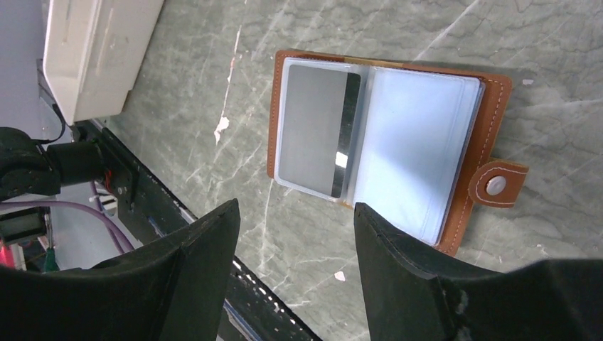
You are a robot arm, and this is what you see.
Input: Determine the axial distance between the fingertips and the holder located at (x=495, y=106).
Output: Estimated 4cm.
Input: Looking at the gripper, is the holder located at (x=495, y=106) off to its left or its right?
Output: Right, no doubt.
